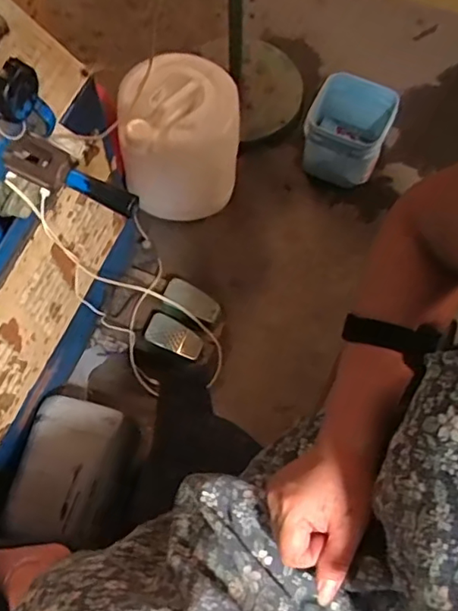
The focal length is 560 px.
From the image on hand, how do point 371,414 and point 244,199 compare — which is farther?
point 244,199

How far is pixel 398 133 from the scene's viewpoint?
169.4cm

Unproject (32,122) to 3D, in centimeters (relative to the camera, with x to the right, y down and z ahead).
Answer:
(-23.1, -21.4, 65.8)

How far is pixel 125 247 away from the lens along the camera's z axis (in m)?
1.448

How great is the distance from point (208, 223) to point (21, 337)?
2.342 feet

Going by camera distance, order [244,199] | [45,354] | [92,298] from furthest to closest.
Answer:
[244,199]
[92,298]
[45,354]

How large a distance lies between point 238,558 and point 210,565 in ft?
0.135

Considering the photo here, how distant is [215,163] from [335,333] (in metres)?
0.537

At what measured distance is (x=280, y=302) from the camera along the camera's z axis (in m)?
1.613

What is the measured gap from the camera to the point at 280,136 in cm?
168.1

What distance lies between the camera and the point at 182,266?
1.540 metres

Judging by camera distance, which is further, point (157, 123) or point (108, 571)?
point (157, 123)

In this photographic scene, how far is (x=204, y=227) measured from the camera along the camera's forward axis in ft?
5.145

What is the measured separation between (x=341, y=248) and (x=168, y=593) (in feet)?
4.196

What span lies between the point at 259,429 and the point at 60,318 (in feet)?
1.798

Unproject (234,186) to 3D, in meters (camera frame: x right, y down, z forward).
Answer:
(0.014, -0.323, 1.553)

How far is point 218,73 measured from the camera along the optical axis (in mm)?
1417

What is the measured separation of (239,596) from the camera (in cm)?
46.5

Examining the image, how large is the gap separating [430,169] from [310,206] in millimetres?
412

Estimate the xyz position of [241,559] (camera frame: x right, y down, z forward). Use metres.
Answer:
(0.011, 0.219, 0.467)

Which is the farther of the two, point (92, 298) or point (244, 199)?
point (244, 199)

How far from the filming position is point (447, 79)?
1.770m

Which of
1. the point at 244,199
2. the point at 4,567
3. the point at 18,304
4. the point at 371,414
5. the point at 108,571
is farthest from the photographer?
the point at 244,199
